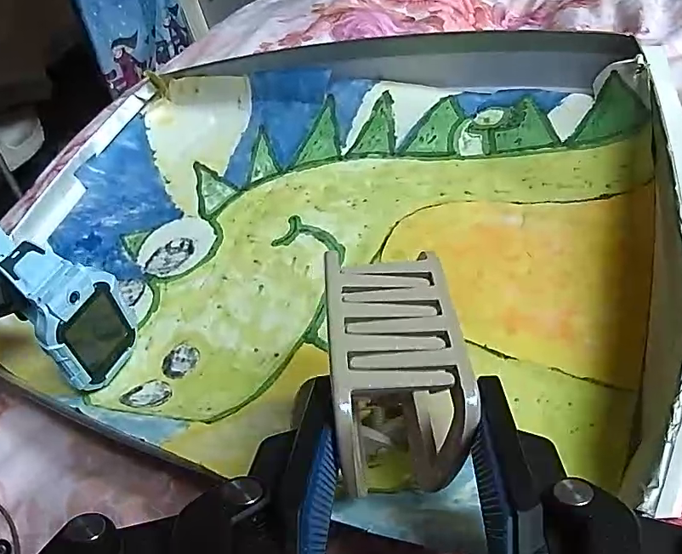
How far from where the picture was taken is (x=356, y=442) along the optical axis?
0.111 metres

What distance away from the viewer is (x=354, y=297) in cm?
13.7

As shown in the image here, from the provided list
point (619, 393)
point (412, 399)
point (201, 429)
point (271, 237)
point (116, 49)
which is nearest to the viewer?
point (412, 399)

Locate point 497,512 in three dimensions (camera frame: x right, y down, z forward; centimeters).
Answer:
(2.4, 3.8, 7.6)

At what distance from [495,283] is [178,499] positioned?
141 mm

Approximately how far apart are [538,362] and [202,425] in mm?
118

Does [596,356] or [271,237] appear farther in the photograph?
[271,237]

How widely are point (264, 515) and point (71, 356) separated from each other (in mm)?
153

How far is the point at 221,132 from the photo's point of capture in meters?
0.343

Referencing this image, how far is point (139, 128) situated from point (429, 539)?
0.360 metres

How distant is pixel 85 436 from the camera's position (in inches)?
8.08

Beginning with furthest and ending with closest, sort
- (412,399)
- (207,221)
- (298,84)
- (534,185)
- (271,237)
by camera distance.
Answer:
(298,84) → (207,221) → (271,237) → (534,185) → (412,399)

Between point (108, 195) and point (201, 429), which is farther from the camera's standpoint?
point (108, 195)

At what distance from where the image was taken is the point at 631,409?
0.137m

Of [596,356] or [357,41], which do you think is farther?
[357,41]

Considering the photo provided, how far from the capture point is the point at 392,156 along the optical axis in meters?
0.264

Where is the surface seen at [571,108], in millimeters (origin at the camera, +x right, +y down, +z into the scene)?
(112, -83, 229)

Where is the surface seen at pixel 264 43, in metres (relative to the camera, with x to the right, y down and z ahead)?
(-0.074, -0.212, 0.445)

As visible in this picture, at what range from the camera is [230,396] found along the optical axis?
194mm

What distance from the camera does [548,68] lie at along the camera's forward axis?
250mm

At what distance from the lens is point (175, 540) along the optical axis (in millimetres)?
66

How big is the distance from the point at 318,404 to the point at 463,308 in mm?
93

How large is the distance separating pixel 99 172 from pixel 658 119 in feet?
1.137
